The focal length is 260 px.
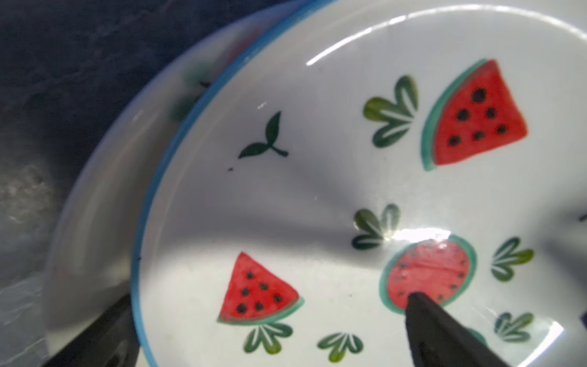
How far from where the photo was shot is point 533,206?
0.367ft

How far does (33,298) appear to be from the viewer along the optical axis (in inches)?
3.88

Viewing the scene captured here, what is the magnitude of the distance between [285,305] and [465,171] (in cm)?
8.0

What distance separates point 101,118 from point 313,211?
0.078 m

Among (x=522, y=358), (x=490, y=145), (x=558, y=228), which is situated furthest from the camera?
(x=522, y=358)

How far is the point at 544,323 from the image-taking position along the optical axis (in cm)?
13.8

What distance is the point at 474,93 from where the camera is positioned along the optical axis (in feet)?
0.285

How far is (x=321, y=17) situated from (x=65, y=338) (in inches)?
4.47

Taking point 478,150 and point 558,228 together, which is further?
point 558,228

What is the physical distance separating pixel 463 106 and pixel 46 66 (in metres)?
0.129

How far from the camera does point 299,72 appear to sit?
73 millimetres

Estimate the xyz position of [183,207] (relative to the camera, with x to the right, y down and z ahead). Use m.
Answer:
(-0.033, 0.007, 0.078)

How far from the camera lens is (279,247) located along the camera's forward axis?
96 mm

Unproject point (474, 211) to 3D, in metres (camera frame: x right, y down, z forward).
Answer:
(0.068, 0.009, 0.108)

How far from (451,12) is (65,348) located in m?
0.130

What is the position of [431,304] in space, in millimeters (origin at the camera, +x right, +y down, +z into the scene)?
(44, 36, 94)

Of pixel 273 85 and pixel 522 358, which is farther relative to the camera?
pixel 522 358

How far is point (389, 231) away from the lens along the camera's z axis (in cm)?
10.5

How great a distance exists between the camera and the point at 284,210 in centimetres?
9.1

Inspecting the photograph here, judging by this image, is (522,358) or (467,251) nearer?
(467,251)

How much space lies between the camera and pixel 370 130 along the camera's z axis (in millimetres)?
86

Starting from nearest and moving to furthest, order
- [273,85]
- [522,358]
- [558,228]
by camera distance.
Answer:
[273,85] → [558,228] → [522,358]

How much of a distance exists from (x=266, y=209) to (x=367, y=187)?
3.5cm
